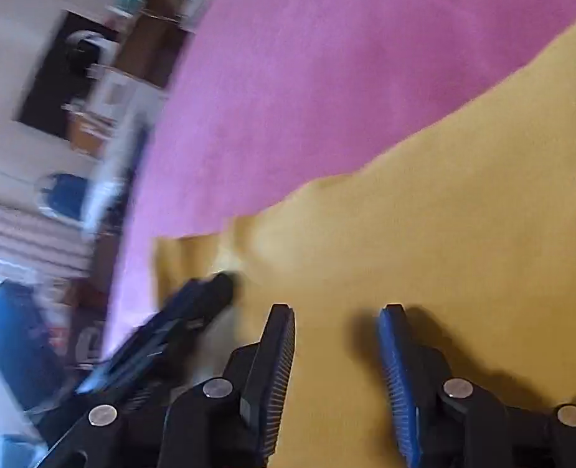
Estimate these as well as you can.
I want to know how far the spot at pixel [472, 248] is from the spot at pixel [443, 237]. Answer in cm. Answer: 1.3 centimetres
I want to know how far the spot at pixel [132, 269] is from the spot at pixel [286, 89]. Answer in cm. Answer: 47.3 centimetres
I want to know how far the spot at pixel [370, 193] is from the spot at pixel [84, 206]. Answer in cm. Answer: 155.5 centimetres
Depth to the spot at pixel [286, 89], please. Answer in cm. Answer: 27.6 centimetres
What's the camera's distance to the spot at pixel [519, 10] (cm)? Answer: 11.2 centimetres
